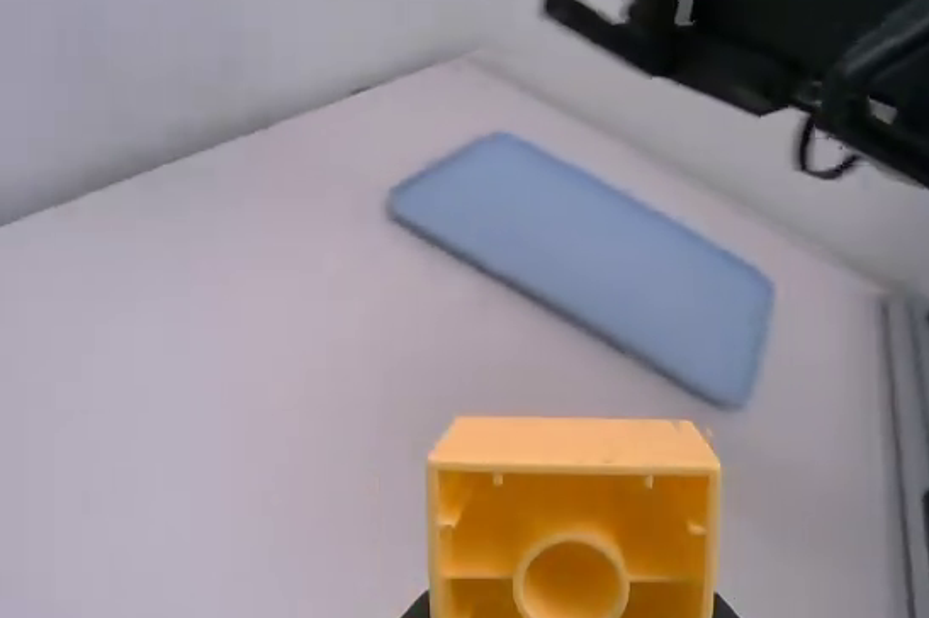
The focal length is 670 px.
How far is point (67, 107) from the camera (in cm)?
45.4
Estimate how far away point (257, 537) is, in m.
0.349
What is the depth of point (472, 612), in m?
0.079
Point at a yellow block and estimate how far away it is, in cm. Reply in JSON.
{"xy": [574, 525], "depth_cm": 7.5}
